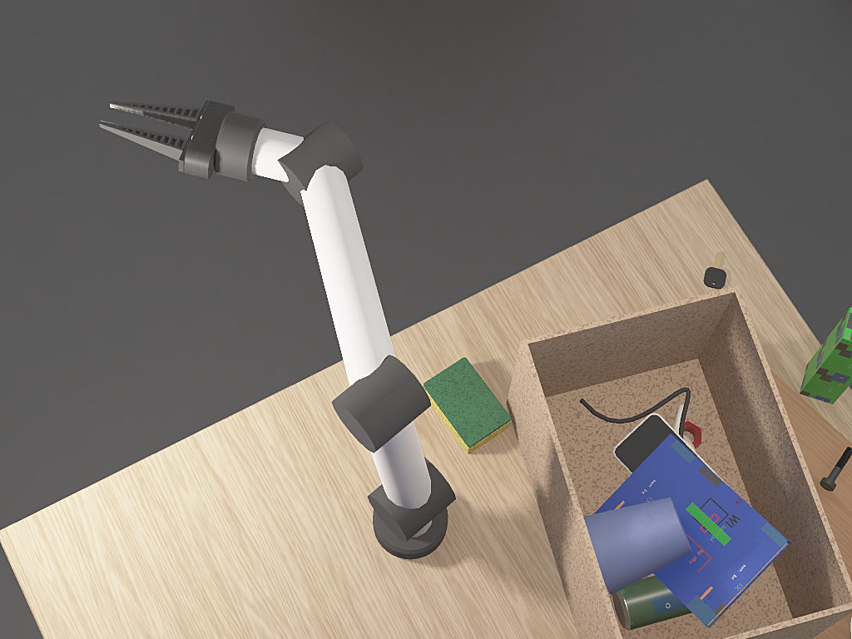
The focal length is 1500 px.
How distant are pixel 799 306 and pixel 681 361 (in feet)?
3.49

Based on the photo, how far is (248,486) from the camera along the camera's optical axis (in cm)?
183.5

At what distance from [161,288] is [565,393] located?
1203 mm

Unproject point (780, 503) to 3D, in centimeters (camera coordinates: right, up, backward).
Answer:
(41.0, -21.3, -173.3)

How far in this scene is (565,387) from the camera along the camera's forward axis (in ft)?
6.13

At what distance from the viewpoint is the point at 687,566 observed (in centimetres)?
165.5

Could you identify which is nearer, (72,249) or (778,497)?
(778,497)

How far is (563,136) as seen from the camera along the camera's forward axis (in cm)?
301.3

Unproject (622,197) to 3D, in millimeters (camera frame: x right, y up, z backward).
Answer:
(390, 242, -2965)

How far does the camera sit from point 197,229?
2.92 meters

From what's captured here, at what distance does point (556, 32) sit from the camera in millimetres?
3104

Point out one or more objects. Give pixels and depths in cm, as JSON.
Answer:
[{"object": "cup", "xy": [636, 541], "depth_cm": 161.3}, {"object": "key", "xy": [715, 274], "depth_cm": 195.4}]

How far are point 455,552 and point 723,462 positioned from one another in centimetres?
35.3

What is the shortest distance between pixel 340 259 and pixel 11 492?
1.36 m

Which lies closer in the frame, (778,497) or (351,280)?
(351,280)

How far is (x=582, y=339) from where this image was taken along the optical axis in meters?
1.72

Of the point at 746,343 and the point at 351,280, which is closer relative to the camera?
the point at 351,280

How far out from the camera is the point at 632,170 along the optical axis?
9.801ft
